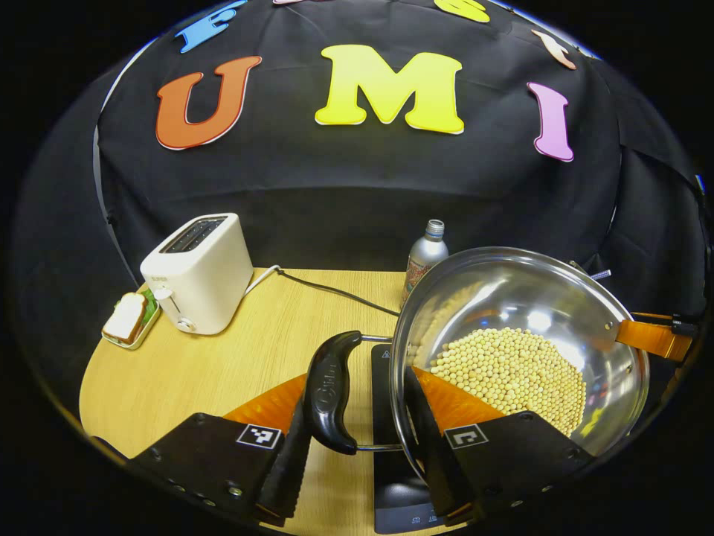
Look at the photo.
The 3D distance between the white toaster located at [197, 272] and the steel pot located at [528, 290] comes to 42.8 centimeters.
distance from the point at [210, 168] to the metal bottle located at [425, 257] is roughly 55.2 centimeters
Between the steel pot located at [528, 290] and the white toaster located at [197, 272], the nearer to the camera turns out to be the steel pot.
Measured from the camera, the point at [361, 127] is 44.3 centimeters away.
Measured from the camera, the metal bottle located at [425, 257] is 33.1 centimeters away.
The distance of the point at [523, 173] from the point at [326, 324] is about 64.0 centimeters.
Of the point at [260, 183] and the point at [326, 324], the one sitting further away is the point at [260, 183].
